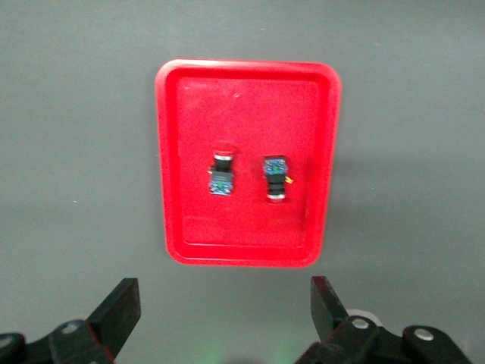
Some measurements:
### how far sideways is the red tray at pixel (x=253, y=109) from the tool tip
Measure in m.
0.023 metres right.

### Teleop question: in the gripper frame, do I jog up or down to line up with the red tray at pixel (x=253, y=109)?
Up.

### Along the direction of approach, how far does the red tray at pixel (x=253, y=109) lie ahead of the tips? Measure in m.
0.304 metres.

